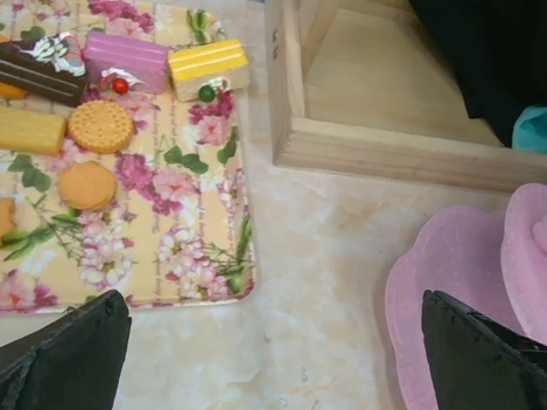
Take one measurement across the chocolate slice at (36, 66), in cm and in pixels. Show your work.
Physical size ≈ 4.3 cm
Endpoints: (28, 90), (47, 36)
Apparent size = √((47 − 28)² + (90 − 36)²) = 57 px
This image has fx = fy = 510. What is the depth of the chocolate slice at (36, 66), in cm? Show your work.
Depth = focal length × physical size ÷ apparent size = 510 × 4.3 ÷ 57 = 38.5 cm
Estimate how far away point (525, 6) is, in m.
0.472
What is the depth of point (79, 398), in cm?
11.2
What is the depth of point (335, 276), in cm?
41.0
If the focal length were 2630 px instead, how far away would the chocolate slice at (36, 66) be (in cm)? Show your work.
Depth = focal length × physical size ÷ apparent size = 2630 × 4.3 ÷ 57 = 198.4 cm
